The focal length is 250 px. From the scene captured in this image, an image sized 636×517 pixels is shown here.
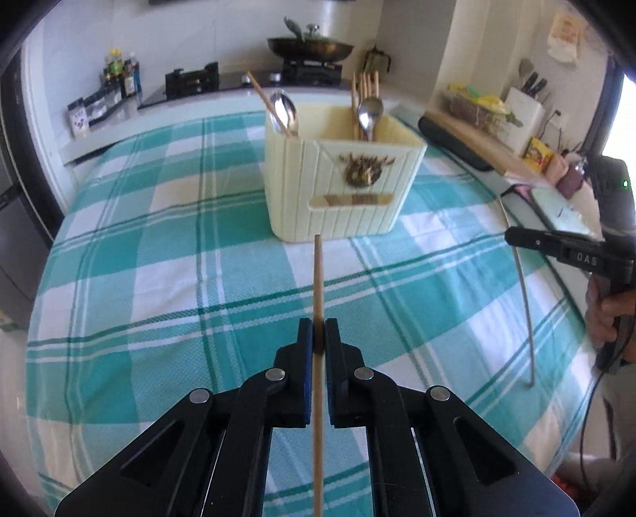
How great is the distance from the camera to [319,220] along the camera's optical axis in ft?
0.844

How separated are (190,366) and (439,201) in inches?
16.94

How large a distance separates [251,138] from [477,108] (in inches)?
30.74

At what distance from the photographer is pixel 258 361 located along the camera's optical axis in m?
0.191

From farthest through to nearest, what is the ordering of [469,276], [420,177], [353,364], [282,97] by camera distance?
[420,177] → [469,276] → [282,97] → [353,364]

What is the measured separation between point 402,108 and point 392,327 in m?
0.694

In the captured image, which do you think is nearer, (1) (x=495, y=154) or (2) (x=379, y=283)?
(2) (x=379, y=283)

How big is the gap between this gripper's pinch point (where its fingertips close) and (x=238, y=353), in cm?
10.0

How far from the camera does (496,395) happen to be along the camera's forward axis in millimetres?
181

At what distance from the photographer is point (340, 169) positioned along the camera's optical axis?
21.1cm

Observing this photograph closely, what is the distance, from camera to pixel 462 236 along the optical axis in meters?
0.332

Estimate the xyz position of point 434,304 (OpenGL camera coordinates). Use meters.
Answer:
(0.132, -0.046, -0.248)

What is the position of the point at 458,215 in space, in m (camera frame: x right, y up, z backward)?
(0.244, 0.081, -0.365)

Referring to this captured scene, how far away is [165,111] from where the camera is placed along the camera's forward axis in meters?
0.432

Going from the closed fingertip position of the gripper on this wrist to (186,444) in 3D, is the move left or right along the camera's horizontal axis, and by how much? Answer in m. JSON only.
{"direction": "left", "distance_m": 0.031}

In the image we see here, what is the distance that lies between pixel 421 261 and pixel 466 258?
83 millimetres

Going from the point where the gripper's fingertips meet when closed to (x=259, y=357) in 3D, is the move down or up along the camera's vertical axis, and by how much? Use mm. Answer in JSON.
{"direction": "down", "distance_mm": 45}

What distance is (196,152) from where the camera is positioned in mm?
393

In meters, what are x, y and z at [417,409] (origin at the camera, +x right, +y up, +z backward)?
(0.030, -0.043, -0.059)

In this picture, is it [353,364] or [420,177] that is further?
[420,177]

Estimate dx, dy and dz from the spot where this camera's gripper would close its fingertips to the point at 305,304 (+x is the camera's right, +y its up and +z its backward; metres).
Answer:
(-0.010, -0.004, -0.101)

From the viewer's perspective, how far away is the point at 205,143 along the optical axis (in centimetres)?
41.7

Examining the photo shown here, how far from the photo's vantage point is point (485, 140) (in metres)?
0.501

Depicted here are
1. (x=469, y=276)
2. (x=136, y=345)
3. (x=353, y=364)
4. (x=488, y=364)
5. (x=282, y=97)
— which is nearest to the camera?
(x=353, y=364)

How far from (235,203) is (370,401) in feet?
0.989

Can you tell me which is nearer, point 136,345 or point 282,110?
point 136,345

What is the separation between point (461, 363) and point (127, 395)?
322 millimetres
